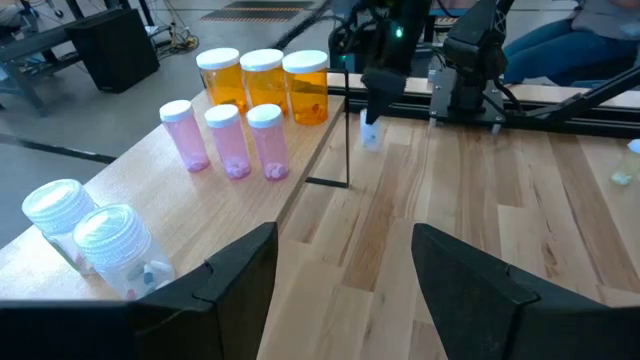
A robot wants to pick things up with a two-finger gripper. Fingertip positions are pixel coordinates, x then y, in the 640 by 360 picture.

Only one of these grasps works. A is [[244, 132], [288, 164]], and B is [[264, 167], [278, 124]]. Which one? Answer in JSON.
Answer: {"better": "B", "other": "blocked"}

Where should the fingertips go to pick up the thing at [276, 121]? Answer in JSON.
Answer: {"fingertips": [[251, 155], [291, 136]]}

